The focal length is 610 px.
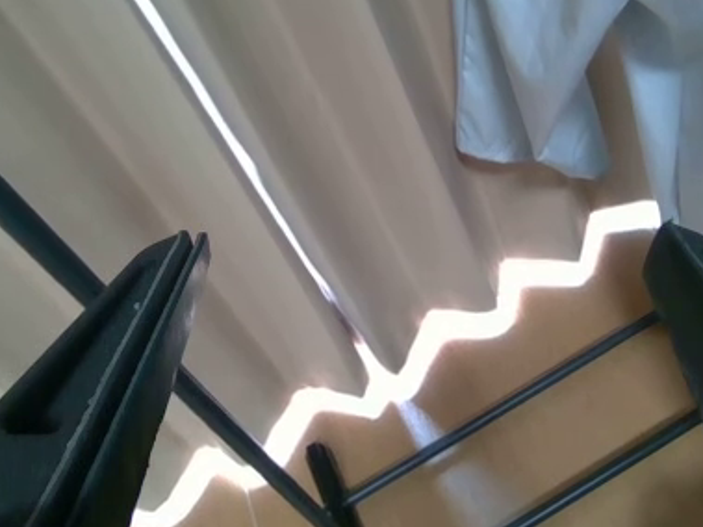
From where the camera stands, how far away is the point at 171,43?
2.309 ft

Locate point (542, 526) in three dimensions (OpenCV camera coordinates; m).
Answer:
(0.256, 0.351, 0.795)

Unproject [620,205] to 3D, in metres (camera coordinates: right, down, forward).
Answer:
(0.436, -0.094, 0.970)

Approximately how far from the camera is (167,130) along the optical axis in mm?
758

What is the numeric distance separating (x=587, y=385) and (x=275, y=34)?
2.121 ft

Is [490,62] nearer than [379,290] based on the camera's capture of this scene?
Yes

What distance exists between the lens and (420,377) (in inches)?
39.13

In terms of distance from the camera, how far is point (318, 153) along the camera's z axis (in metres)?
0.827

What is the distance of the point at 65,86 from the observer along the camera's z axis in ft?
2.257

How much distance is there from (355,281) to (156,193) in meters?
0.328

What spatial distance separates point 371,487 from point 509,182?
51.0 cm

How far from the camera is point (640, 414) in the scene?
0.837 meters

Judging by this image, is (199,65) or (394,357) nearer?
(199,65)

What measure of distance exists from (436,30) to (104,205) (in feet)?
1.548

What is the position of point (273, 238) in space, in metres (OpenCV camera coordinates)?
(-0.111, -0.035, 0.891)

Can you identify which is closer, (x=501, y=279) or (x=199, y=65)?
(x=199, y=65)

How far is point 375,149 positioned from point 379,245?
0.158m

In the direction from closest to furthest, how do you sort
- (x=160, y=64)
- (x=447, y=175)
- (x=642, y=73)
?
(x=642, y=73) → (x=160, y=64) → (x=447, y=175)

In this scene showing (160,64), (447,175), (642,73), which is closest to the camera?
(642,73)

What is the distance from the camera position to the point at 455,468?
34.63 inches

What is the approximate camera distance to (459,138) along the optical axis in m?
0.843

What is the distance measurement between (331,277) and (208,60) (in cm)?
36.8

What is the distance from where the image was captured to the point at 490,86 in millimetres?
761
